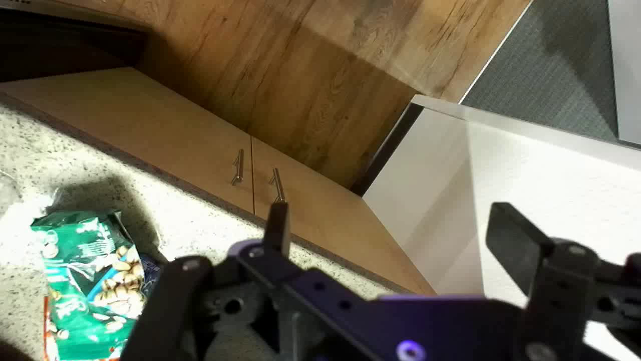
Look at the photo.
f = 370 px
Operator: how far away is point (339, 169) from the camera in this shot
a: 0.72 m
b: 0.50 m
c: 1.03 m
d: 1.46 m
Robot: d
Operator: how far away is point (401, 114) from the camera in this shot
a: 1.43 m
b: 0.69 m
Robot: a
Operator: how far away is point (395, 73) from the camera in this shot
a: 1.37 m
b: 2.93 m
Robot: a
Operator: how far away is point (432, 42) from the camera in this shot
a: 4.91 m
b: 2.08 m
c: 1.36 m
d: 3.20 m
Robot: c
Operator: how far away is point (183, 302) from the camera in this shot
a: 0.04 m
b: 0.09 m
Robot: b
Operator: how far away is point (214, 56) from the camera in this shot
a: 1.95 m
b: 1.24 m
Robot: b
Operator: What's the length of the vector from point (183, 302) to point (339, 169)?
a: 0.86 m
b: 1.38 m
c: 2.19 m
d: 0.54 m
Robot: b
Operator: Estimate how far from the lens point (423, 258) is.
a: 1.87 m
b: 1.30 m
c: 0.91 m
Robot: c
